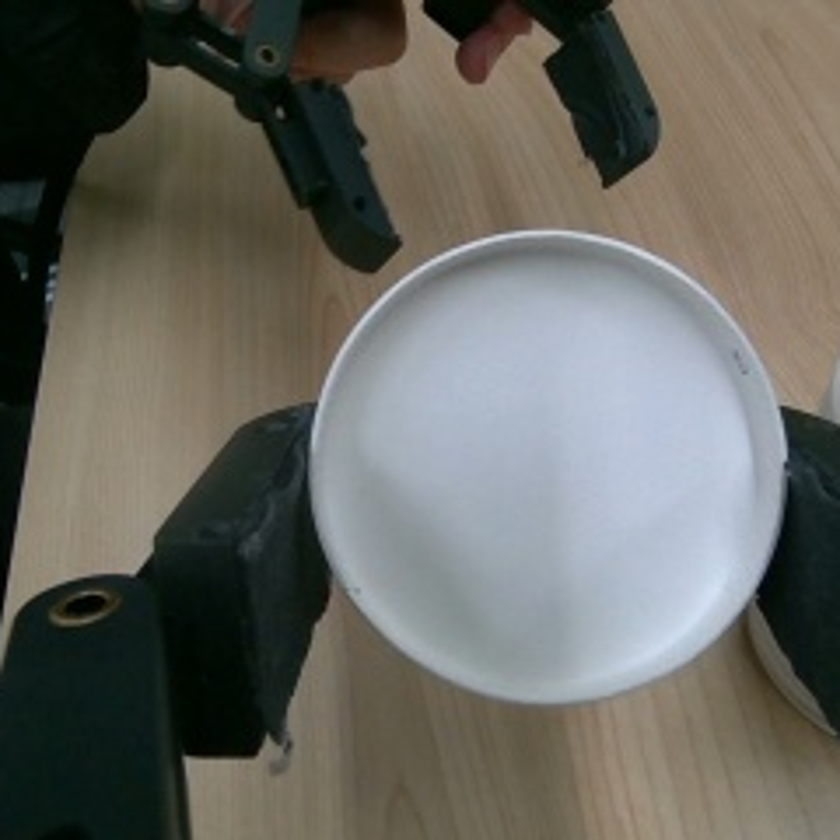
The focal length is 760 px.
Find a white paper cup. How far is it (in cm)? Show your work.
Location: (551, 446)
Opposite edges: (313, 467), (782, 467)
Size in the image = 782 − 313 = 469 px
Real size ≈ 5.2 cm
Distance = focal length × real size ÷ size in the image = 760 × 5.2 ÷ 469 = 8.4 cm
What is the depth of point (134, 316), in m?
0.324
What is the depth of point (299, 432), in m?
0.089
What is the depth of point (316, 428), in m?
0.085
